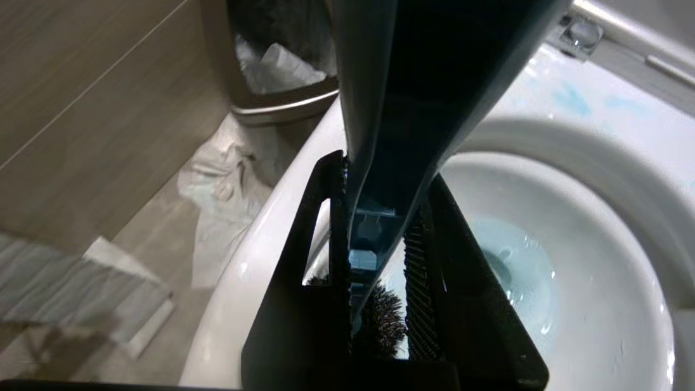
Query: Tell me if the point at (47,259) is farther away than the point at (635,240).
Result: yes
Query: What margin of depth does the point at (146,319) have over the point at (522,264)?
Result: 23.6 cm
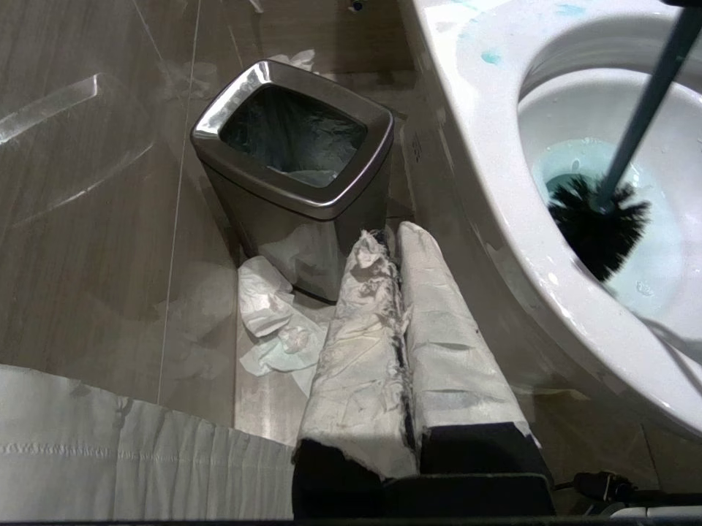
Query: Tell me if the point at (61,324) is farther away than the point at (483,216).
Result: no
Query: What margin of depth does the point at (309,230) have over the point at (504,284)?
Result: 18.1 cm
